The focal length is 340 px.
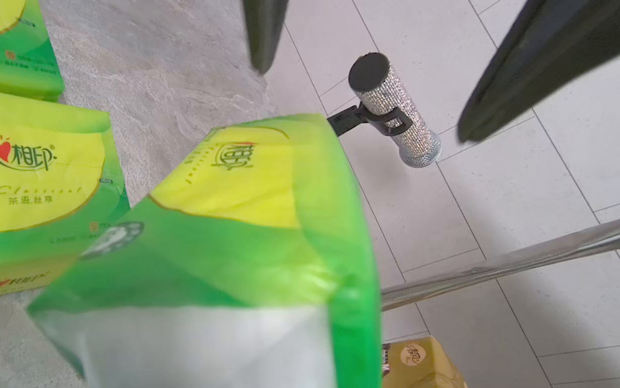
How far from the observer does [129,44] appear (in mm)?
377

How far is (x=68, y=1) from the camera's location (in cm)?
31.8

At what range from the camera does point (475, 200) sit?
0.590 metres

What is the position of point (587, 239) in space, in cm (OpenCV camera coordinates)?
(22.0, 3.4, 33.6)

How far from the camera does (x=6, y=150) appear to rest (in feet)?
0.511

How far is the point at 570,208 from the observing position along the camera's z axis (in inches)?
21.52

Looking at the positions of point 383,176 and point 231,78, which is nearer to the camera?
point 231,78

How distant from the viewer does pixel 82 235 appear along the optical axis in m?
0.177

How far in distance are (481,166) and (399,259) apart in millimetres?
190

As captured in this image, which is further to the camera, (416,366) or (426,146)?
(426,146)

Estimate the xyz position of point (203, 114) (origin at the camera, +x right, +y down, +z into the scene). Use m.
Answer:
(-0.150, -0.102, 0.446)

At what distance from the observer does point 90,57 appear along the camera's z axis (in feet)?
1.033

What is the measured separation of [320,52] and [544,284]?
49.2 cm

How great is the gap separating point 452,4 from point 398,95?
0.290m

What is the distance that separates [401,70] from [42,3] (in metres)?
0.524

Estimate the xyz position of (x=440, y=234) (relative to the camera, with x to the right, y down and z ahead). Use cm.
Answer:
(20.2, 6.1, 61.5)

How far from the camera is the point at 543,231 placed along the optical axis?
0.561m

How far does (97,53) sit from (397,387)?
46.0 cm

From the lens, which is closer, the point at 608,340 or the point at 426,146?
the point at 426,146

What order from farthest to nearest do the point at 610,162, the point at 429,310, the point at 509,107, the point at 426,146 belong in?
the point at 429,310 → the point at 610,162 → the point at 426,146 → the point at 509,107

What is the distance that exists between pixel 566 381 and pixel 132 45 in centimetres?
73.5

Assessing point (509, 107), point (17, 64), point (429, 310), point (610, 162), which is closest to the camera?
point (509, 107)

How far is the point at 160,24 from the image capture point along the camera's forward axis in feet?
1.472
